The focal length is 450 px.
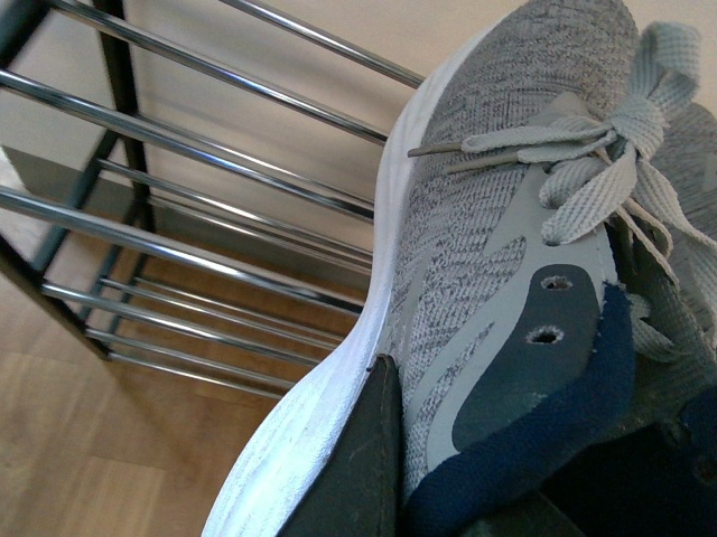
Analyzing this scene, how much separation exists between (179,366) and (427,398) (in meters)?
0.646

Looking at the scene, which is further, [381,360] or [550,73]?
[550,73]

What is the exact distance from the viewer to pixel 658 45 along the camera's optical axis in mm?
95

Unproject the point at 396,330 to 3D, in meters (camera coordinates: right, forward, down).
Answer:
(0.008, 0.100, 0.013)

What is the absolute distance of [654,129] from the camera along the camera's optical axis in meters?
0.089

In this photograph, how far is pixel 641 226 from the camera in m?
0.094

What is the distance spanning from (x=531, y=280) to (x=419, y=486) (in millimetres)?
39

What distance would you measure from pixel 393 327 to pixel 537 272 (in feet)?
0.119

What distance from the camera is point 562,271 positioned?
3.02 inches

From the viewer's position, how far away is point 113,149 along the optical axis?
41.0cm

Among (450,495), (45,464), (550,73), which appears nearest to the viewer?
(450,495)

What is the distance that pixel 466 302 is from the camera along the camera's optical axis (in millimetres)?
85

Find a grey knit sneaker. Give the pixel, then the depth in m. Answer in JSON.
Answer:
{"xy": [481, 257], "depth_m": 0.090}

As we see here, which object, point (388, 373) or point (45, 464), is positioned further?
point (45, 464)

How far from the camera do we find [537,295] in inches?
2.97

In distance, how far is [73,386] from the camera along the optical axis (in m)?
0.608

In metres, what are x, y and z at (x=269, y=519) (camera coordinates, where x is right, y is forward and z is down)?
(-0.019, 0.096, 0.053)
